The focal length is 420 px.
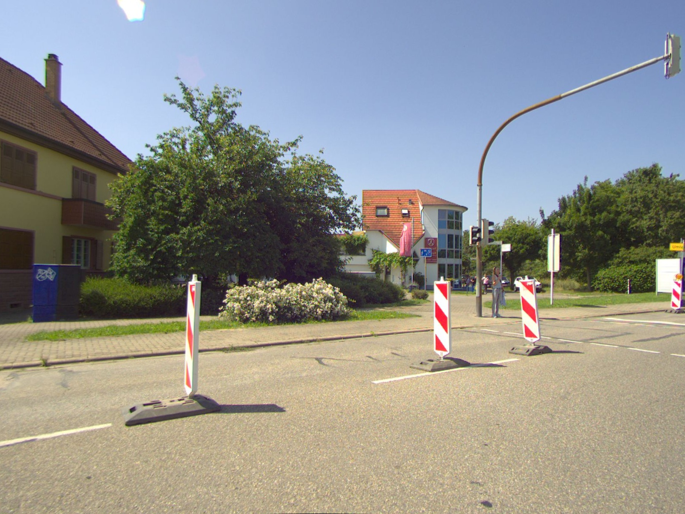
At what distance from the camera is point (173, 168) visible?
48.5 feet

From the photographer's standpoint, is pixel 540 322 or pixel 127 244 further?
pixel 127 244

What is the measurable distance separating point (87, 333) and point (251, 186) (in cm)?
924

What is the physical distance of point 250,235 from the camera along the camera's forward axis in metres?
14.7

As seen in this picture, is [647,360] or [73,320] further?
[73,320]

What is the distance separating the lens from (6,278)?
15282 millimetres

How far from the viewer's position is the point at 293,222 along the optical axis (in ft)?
52.5

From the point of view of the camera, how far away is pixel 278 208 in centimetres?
1814

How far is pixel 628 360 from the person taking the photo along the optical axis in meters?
6.89

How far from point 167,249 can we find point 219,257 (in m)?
1.80

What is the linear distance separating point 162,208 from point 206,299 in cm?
332

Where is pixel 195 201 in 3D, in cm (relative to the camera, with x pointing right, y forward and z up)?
(-521, 1462, 186)

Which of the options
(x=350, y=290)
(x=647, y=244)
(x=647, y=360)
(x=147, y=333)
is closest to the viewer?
(x=647, y=360)

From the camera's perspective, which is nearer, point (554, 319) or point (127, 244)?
point (554, 319)

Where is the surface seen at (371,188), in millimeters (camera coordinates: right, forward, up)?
(3098, 46491, 7218)

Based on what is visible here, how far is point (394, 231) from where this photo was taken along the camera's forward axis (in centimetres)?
4139

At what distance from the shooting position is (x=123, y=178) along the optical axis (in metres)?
14.8

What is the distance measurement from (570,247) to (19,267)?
41.6 meters

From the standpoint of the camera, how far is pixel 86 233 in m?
20.1

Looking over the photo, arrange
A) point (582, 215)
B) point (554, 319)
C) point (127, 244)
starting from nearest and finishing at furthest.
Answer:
point (554, 319), point (127, 244), point (582, 215)

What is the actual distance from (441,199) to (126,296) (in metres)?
34.7

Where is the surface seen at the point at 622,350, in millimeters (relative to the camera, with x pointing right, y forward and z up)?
(4905, 7663, -1583)

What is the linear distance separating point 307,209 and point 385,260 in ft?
77.7
